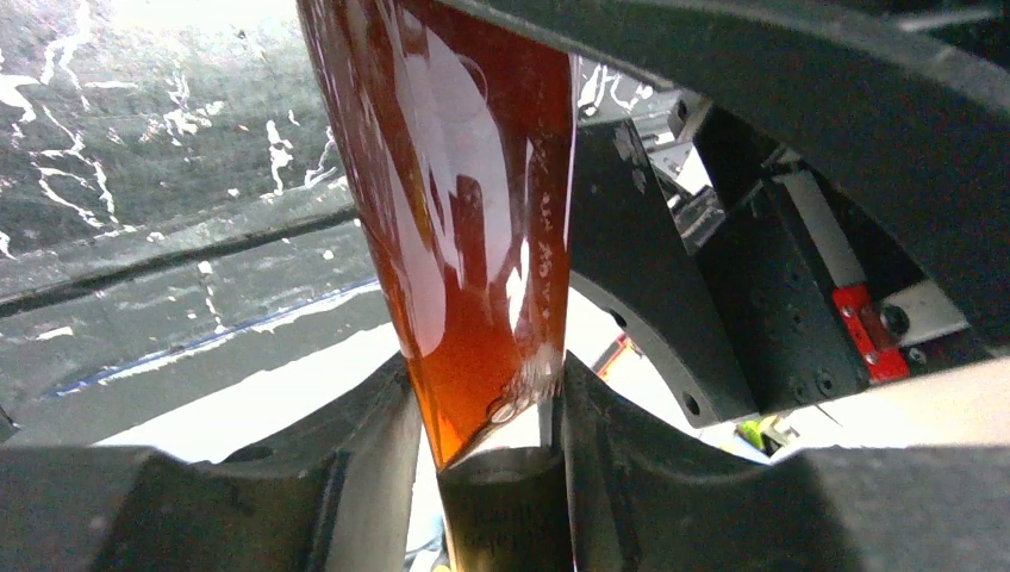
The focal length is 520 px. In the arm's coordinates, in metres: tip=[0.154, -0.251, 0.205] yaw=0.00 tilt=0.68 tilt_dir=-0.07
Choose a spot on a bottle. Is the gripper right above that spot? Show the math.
Bottle: pixel (447, 92)
Where the gripper would land: (239, 78)
Gap right in the picture ≈ -0.003 m
Gap up in the picture ≈ 0.082 m (measured in the arm's xy plane; from this camera angle, the point appears below the landing spot)
Picture right, in the arm's axes = (cos(yaw), sin(yaw)) = (cos(0.00), sin(0.00)) = (1.000, 0.000)
Picture up, in the arm's axes = (-sin(yaw), cos(yaw)) = (0.000, 1.000)
Move = gap right × picture right + gap up × picture up = -0.003 × (1.000, 0.000) + 0.082 × (0.000, 1.000) = (-0.003, 0.082) m
Target = tip + move = (0.154, -0.251) + (-0.003, 0.082) = (0.151, -0.169) m
Length of the move = √((-0.003)² + 0.082²) = 0.082 m
Lined up (within 0.02 m)? 0.082 ≥ 0.02, so no
